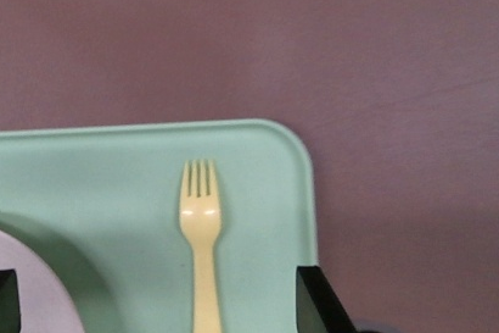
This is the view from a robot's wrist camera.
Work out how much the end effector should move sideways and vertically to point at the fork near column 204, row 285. 2.1cm right / 7.2cm down.
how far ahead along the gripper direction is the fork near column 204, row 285 13.1cm.
